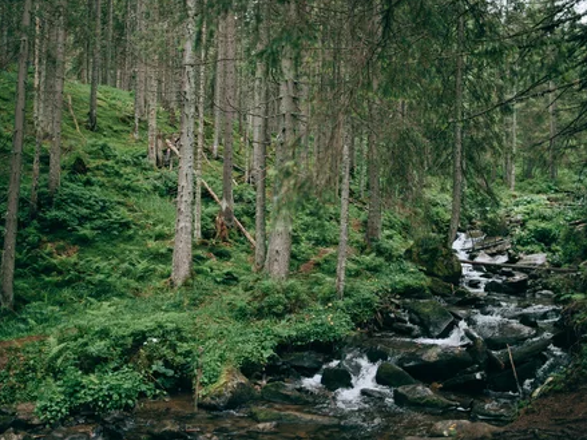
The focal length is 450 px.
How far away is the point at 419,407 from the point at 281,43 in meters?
7.08

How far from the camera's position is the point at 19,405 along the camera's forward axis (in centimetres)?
777

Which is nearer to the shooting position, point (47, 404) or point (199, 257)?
point (47, 404)

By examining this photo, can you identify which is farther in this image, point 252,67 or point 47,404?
point 252,67

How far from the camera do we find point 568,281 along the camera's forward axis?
12.7 m

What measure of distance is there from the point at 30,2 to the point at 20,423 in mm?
10893

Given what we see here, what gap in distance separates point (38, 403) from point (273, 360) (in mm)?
4996

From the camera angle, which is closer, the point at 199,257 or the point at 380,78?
the point at 380,78

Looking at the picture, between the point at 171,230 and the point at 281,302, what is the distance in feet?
24.6

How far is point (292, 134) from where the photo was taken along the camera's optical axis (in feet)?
39.7

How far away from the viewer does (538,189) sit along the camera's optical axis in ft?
134

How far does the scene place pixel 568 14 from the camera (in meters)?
7.21

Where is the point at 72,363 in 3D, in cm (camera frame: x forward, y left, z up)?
(869, 443, -287)

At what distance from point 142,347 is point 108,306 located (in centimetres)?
246

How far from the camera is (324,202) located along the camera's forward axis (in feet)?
19.3

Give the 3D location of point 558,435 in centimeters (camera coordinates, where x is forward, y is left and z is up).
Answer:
(543, -301, -246)

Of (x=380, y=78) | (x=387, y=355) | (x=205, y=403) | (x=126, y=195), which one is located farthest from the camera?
(x=126, y=195)

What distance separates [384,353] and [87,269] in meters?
9.55

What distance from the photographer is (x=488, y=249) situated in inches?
905

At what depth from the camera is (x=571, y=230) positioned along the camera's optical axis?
17575mm

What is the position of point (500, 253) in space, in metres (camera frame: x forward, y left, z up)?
(21.97, -9.63, -1.56)

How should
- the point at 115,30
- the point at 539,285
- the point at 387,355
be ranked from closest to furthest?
1. the point at 387,355
2. the point at 539,285
3. the point at 115,30

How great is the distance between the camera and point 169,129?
30.7m
